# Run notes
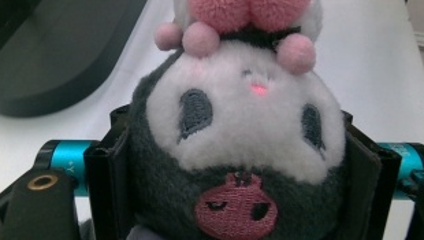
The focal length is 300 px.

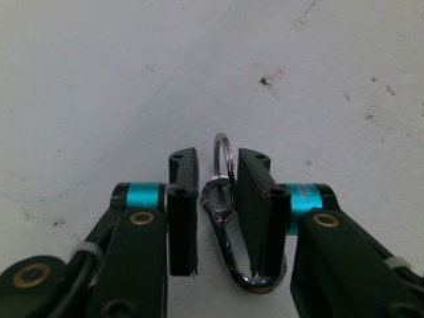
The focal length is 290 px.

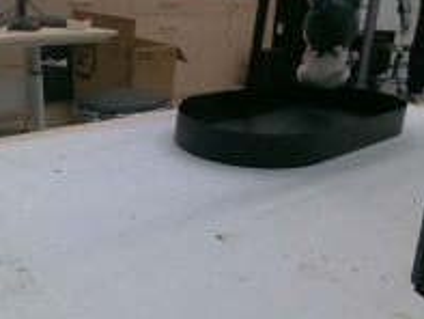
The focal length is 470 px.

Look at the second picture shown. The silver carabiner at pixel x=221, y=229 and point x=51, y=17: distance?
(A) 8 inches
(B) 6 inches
B
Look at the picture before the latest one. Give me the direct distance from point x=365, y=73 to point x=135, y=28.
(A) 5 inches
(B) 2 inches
A
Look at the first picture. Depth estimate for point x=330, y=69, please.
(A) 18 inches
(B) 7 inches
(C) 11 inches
C
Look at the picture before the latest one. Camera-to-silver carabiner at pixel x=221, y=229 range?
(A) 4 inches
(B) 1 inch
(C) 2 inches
A
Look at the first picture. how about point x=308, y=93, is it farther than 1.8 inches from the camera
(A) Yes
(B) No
A
